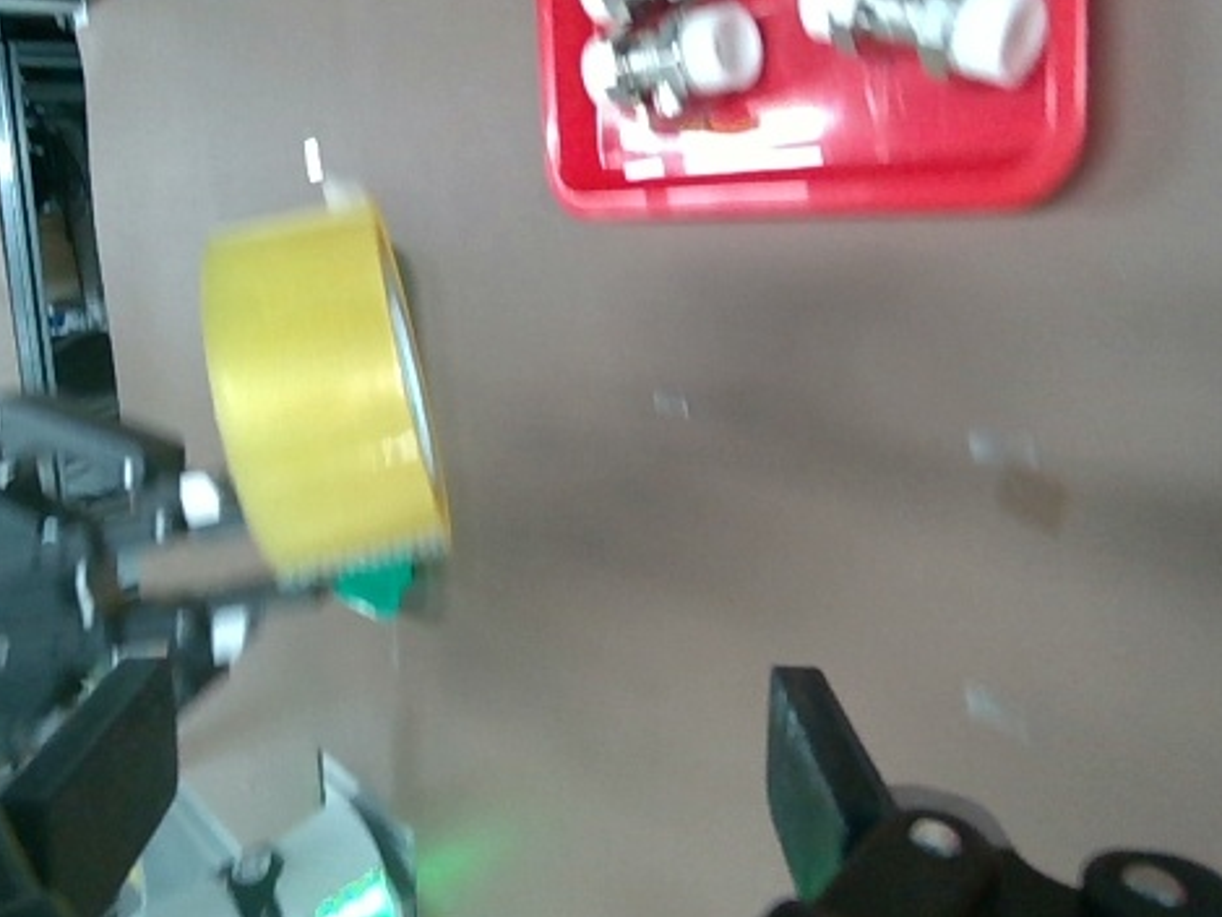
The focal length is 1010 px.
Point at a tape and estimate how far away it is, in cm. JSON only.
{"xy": [313, 366], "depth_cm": 24.6}
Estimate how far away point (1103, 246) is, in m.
0.419
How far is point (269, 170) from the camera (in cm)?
101.6
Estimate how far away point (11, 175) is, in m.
1.947
